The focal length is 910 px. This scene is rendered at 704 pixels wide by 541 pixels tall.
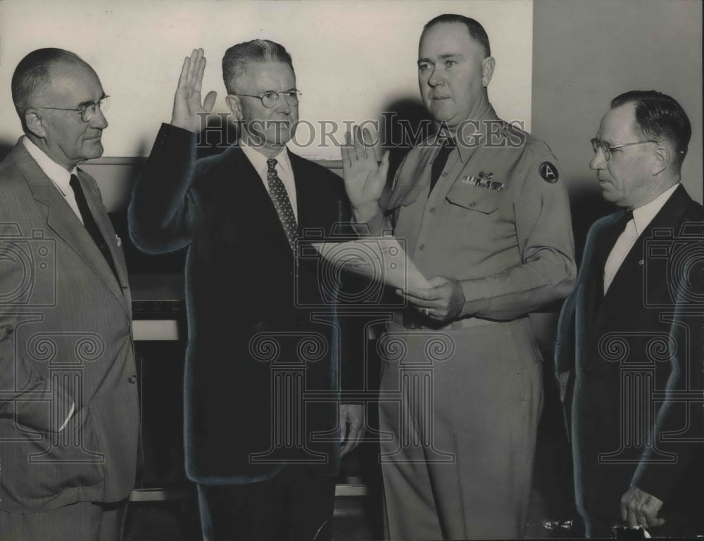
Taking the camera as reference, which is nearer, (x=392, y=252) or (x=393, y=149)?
(x=392, y=252)

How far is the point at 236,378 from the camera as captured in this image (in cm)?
297

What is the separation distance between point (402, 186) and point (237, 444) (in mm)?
1006

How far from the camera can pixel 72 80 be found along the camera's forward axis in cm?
288

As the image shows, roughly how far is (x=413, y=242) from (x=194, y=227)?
718mm

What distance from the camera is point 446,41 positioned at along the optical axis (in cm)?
294

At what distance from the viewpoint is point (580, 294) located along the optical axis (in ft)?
10.2

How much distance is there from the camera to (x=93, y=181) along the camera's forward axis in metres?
2.98

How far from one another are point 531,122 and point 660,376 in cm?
104

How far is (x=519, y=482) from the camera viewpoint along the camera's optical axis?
295 cm

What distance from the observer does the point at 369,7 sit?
3.34 metres

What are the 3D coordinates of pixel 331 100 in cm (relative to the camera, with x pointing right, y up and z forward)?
(-7, 63, 337)

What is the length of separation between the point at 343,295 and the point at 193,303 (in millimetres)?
508

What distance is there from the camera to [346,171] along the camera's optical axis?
2.86m

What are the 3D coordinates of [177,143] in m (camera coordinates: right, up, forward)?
(-0.53, 0.39, 2.80)

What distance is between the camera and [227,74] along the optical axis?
10.3ft

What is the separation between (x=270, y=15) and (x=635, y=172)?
1.39 metres

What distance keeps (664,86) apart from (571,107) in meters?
0.37

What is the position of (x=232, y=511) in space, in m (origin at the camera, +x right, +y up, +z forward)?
(-0.39, -0.78, 2.95)

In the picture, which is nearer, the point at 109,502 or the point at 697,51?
the point at 109,502
